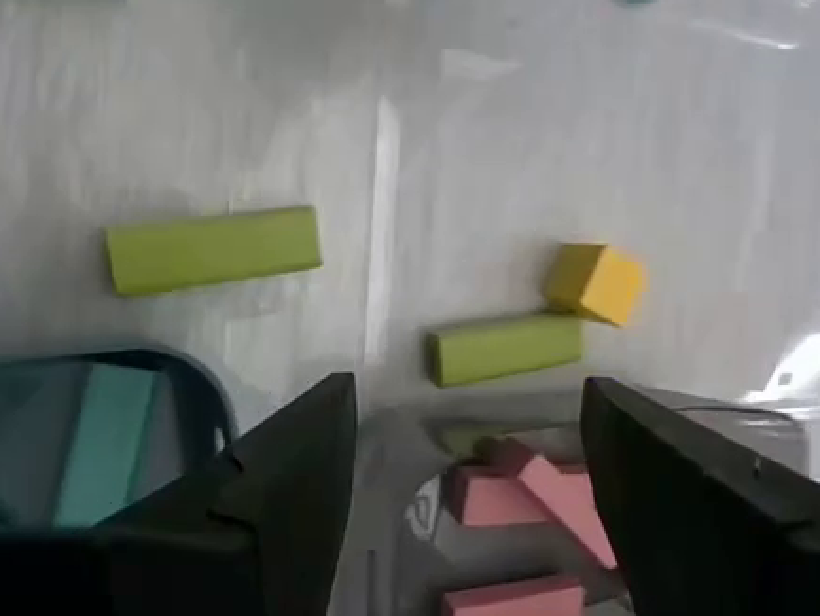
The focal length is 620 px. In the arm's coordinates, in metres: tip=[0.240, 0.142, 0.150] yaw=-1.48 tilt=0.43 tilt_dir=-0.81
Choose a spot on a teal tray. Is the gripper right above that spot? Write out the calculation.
Teal tray: pixel (19, 442)
Where the gripper would land: (312, 310)
Offset right in the image ≈ -0.108 m
Offset up in the image ≈ -0.044 m
Image right, in the arm's axes = (cos(yaw), sin(yaw)) = (cos(-1.48), sin(-1.48)) = (0.091, -0.996)
Image up, in the arm's axes = (-sin(yaw), cos(yaw)) = (0.996, 0.091)
Move = offset right × image right + offset up × image up = -0.108 × (0.091, -0.996) + (-0.044) × (0.996, 0.091) = (-0.054, 0.104) m
New position = tip + move = (0.240, 0.142) + (-0.054, 0.104) = (0.186, 0.246) m
Length of the move = √((-0.054)² + 0.104²) = 0.117 m
Lined up (within 0.02 m)? 0.117 ≥ 0.02, so no
